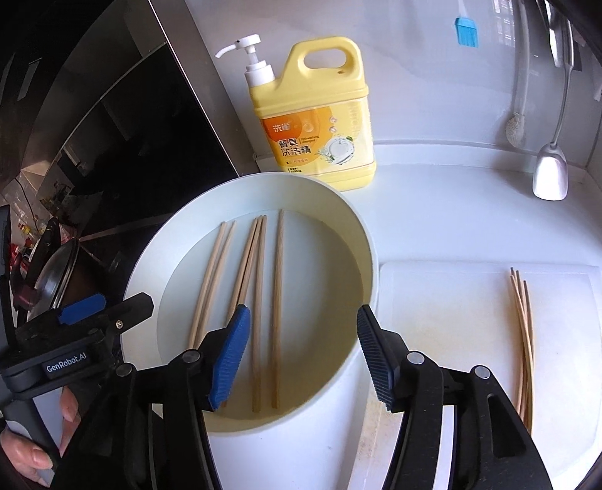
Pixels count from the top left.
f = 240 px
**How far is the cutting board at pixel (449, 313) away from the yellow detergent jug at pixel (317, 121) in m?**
0.250

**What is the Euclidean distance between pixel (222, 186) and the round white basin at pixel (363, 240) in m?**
0.198

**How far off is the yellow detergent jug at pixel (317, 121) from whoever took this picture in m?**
0.249

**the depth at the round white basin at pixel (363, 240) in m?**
0.199

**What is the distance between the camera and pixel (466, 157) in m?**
0.306

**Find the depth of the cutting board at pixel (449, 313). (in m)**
0.190

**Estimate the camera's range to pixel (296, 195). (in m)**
0.282

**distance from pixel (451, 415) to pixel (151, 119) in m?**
0.496

